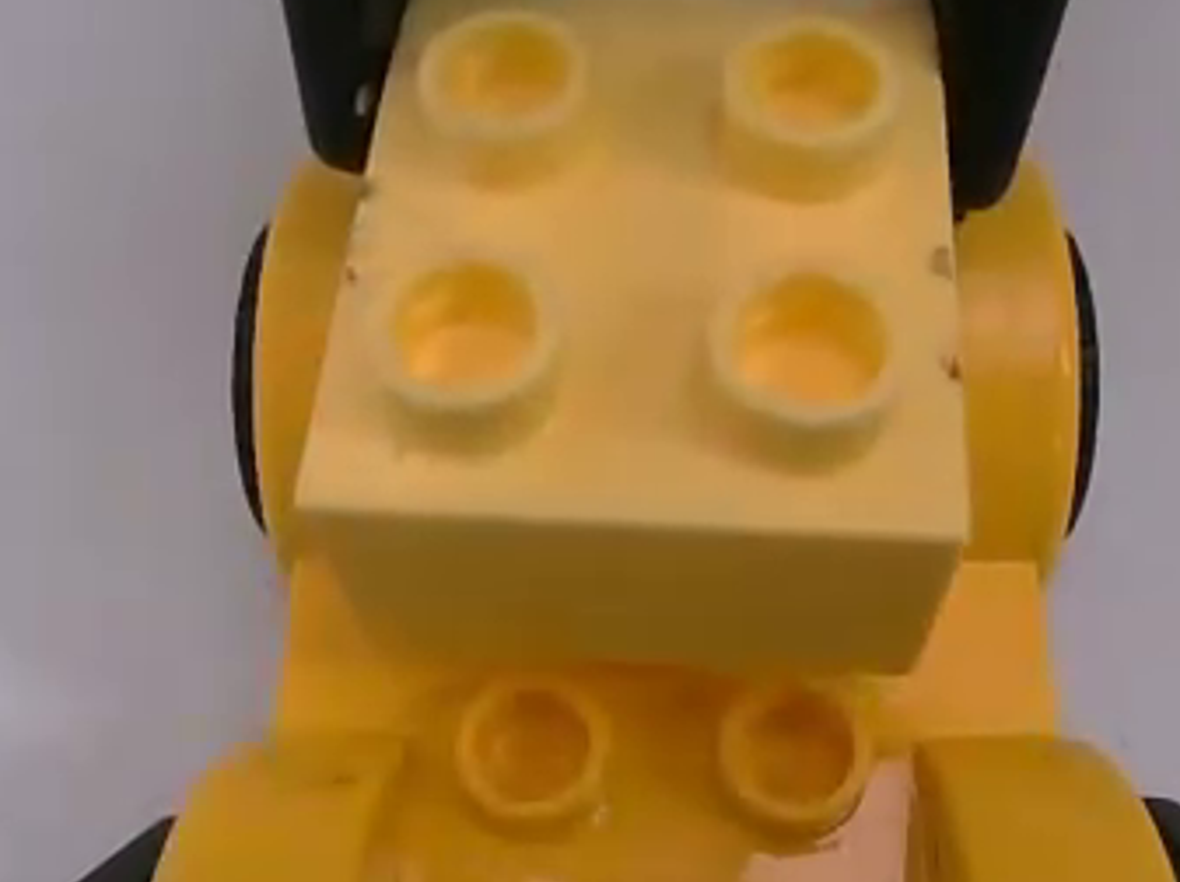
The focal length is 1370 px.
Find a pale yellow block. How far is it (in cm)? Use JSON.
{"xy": [649, 309], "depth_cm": 7.0}
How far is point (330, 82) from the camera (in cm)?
8.1
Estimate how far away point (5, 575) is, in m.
0.112
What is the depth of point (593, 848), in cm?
8.2
